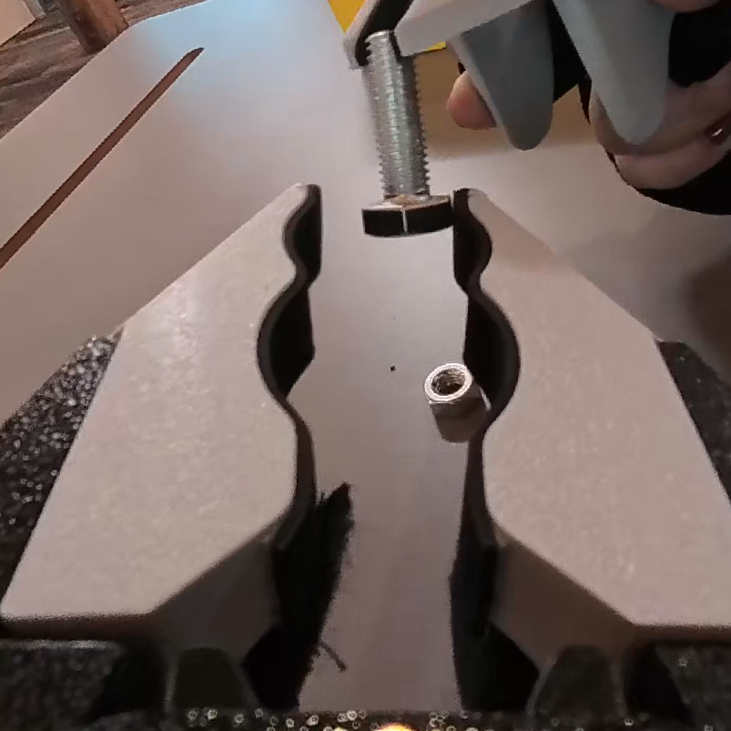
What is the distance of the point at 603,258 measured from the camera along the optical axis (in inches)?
10.33

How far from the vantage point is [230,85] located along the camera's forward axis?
0.54m

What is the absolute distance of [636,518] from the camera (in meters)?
0.07

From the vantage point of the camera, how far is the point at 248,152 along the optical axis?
1.434 ft

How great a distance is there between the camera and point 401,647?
19.5cm

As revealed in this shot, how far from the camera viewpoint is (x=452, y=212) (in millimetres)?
130

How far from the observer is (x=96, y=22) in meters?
3.40

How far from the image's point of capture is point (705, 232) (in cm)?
25.3
